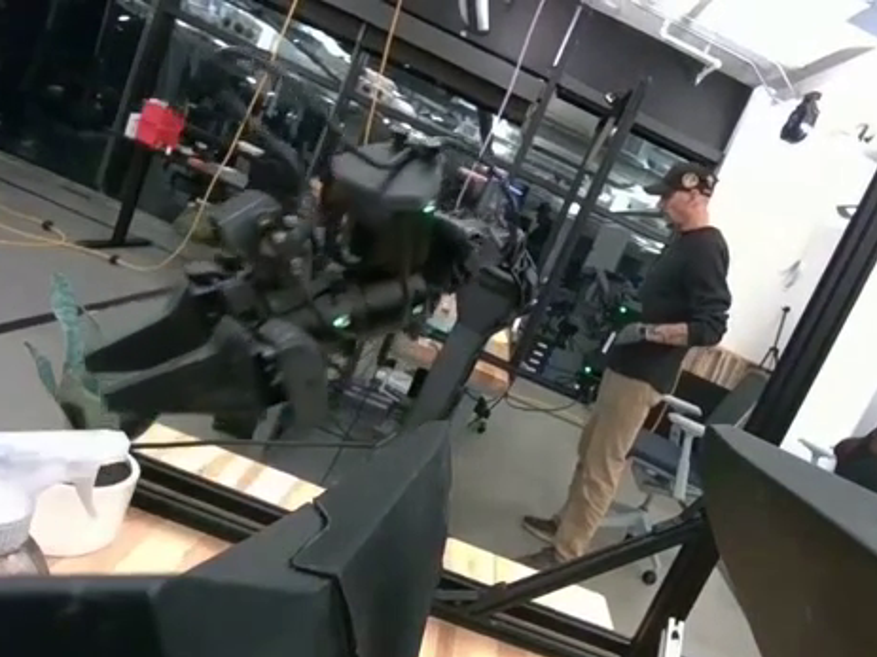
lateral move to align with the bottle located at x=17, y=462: left: 275mm
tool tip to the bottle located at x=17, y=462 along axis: 177mm
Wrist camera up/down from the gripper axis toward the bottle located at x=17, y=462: down
